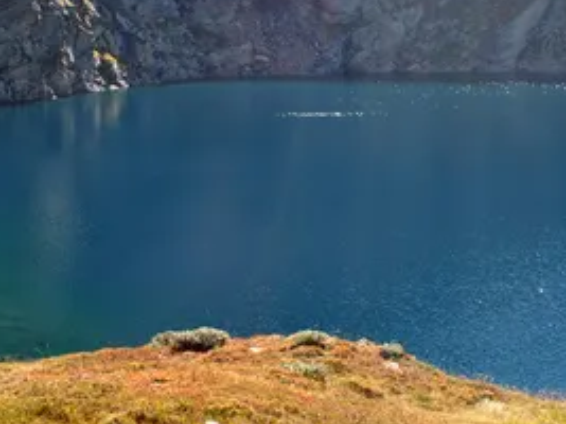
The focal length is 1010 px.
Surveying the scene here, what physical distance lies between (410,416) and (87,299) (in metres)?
33.3

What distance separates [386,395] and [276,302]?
26.5m

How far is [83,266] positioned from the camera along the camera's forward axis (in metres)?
66.0

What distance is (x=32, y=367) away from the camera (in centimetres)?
3544

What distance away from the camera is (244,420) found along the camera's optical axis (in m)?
25.4

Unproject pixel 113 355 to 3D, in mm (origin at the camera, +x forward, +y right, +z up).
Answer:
(37577, -6328, -5316)

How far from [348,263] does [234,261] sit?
7.69 metres

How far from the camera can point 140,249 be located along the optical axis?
2785 inches

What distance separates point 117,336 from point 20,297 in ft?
30.0

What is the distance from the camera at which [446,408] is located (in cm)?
3338

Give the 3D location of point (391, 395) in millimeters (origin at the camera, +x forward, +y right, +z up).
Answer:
(33651, 3523, -5996)

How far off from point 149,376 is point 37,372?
506cm

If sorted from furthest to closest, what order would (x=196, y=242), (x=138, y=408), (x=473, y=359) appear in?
(x=196, y=242) → (x=473, y=359) → (x=138, y=408)

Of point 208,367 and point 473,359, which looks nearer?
point 208,367

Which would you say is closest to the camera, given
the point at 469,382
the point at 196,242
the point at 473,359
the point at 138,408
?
the point at 138,408

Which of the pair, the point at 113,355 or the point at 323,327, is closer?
the point at 113,355

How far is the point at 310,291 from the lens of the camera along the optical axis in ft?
203

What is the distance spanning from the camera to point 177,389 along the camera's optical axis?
91.3ft

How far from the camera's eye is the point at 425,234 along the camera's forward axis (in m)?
76.5

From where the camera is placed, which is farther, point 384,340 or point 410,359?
point 384,340

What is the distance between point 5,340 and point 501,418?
28.8 meters

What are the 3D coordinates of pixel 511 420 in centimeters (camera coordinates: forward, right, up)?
(3082, 681, -621)

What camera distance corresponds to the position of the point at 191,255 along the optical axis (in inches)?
2739
